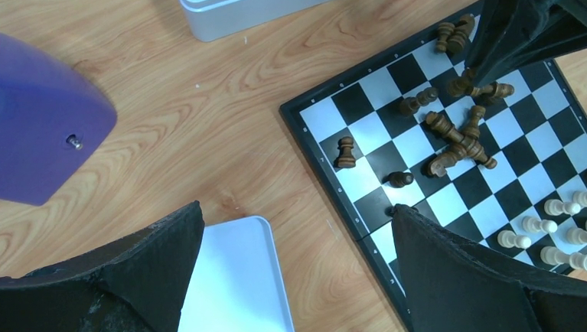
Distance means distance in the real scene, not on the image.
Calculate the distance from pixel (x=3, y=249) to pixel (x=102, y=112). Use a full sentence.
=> A string stretched from pixel (x=3, y=249) to pixel (x=102, y=112) would measure 14.4 cm.
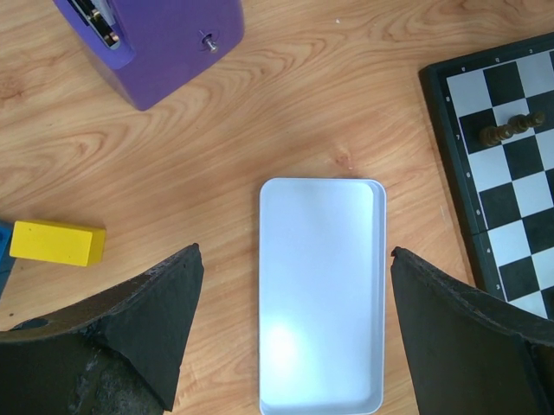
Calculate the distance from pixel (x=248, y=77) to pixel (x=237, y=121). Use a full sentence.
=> A string stretched from pixel (x=248, y=77) to pixel (x=237, y=121) would measure 3.6 cm.
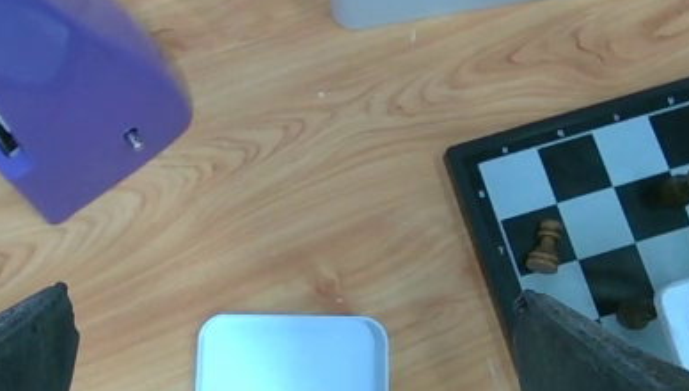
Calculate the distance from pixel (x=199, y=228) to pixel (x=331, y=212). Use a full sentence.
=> A string stretched from pixel (x=199, y=228) to pixel (x=331, y=212) would measure 7.4 cm.
